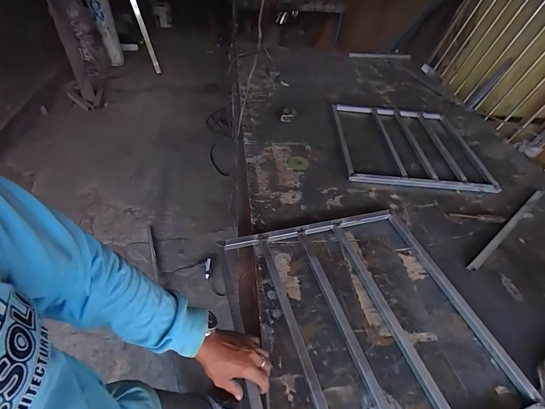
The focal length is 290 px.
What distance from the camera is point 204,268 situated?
155.4cm

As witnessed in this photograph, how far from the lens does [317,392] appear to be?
0.534 metres

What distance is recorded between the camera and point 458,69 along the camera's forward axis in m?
1.954

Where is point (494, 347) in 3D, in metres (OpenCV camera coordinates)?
(0.497, 0.319, 0.638)

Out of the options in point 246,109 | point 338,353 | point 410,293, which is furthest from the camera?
point 246,109

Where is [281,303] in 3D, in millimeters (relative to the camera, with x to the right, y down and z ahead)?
(21, 228, 659)

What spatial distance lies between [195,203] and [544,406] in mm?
1793

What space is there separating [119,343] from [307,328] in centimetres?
105.7

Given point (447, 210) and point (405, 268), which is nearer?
point (405, 268)

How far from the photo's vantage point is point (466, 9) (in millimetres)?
1850

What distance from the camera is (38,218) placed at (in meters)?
0.279

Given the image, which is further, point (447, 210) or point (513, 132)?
point (513, 132)

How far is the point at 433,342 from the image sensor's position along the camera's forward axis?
640 mm

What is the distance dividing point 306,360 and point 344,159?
0.677 metres

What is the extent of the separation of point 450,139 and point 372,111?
0.359 meters

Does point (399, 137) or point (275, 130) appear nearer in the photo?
point (399, 137)

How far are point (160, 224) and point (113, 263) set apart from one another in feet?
4.718

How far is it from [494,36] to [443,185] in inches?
53.00

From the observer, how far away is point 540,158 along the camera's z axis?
140.1cm

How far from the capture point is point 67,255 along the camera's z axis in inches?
12.67

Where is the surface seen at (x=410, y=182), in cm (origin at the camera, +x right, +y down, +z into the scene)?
(48.1, -7.6, 99.7)

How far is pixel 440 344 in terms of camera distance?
63.9cm

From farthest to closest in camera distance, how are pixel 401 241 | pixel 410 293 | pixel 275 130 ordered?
pixel 275 130, pixel 401 241, pixel 410 293
